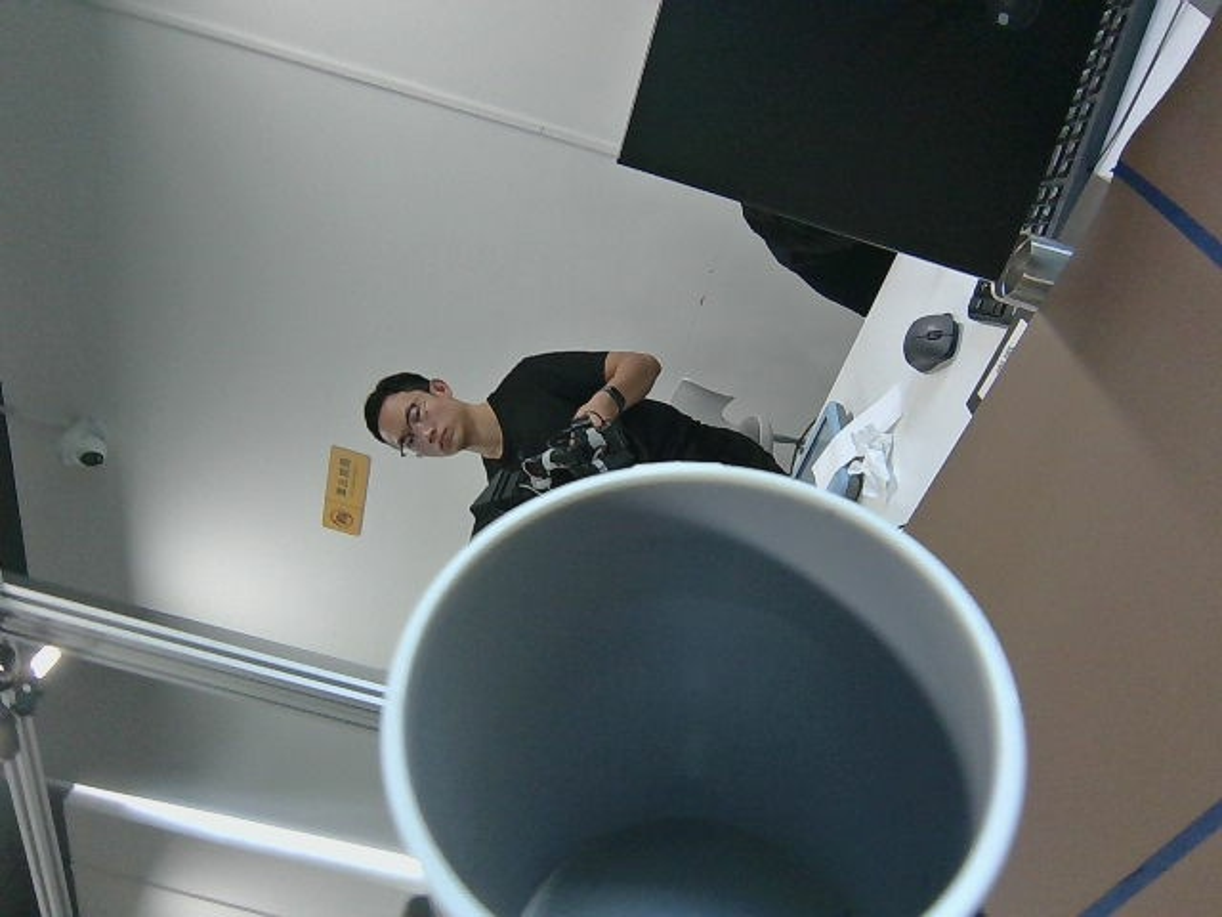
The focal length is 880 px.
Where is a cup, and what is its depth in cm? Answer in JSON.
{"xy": [690, 688], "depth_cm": 15.4}
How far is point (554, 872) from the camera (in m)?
0.158
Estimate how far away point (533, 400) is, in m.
2.100
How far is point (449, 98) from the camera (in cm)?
255.2
